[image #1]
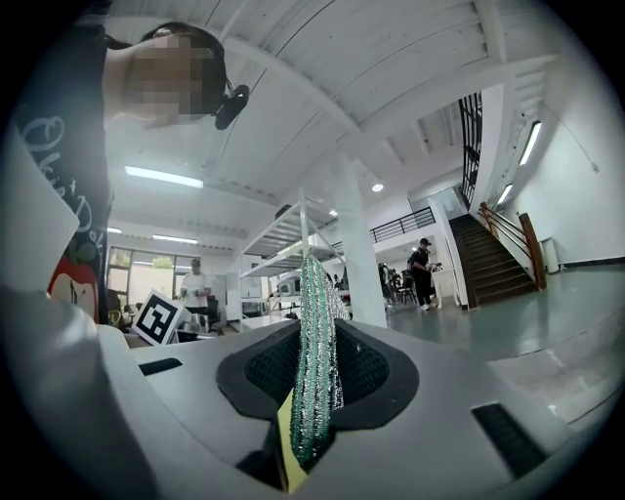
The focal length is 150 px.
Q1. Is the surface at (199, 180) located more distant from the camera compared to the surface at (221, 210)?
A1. No.

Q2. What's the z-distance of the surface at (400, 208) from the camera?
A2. Roughly 20.3 ft.

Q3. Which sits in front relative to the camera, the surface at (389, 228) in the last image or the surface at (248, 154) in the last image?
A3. Pretty sure it's the surface at (248, 154) in the last image.

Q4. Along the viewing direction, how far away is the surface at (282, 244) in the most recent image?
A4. Its depth is about 7.6 ft.

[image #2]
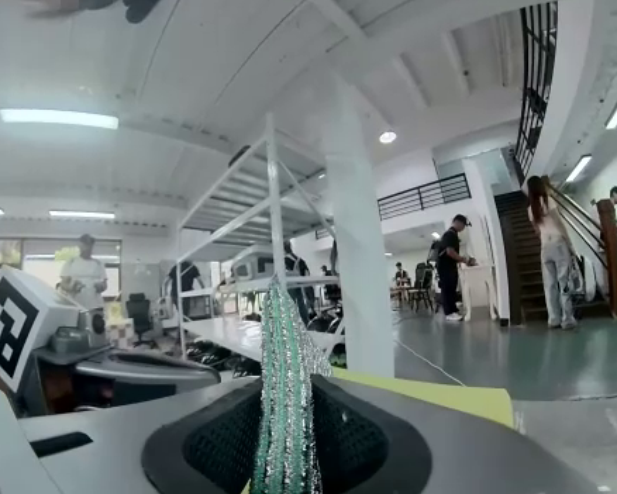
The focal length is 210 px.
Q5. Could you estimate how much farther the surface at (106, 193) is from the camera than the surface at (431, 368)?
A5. 4.4 ft behind.

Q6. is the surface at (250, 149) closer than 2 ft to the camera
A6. No.

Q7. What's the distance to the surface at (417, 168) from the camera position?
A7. It's 20.6 ft away.

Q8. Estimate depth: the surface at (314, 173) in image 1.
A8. I'd say 6.6 ft.

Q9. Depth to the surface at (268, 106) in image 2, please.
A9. 6.8 ft, roughly.

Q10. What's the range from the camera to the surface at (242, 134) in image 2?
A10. It's roughly 7.9 ft from the lens.

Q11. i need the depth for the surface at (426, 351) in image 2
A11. I'd say 6.0 ft.

